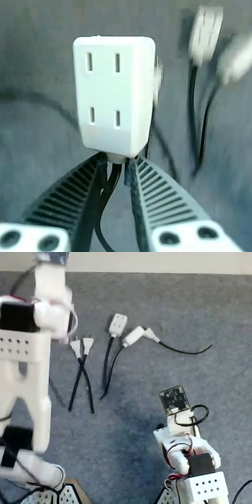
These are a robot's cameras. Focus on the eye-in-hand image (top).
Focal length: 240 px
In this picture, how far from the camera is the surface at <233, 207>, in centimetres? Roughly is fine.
27
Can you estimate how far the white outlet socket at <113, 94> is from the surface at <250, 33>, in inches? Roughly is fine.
8
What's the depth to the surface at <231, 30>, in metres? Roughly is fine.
0.26
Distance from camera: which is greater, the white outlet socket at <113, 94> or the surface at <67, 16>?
surface at <67, 16>
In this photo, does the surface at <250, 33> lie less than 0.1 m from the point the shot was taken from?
no
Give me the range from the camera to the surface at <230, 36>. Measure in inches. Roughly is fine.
10
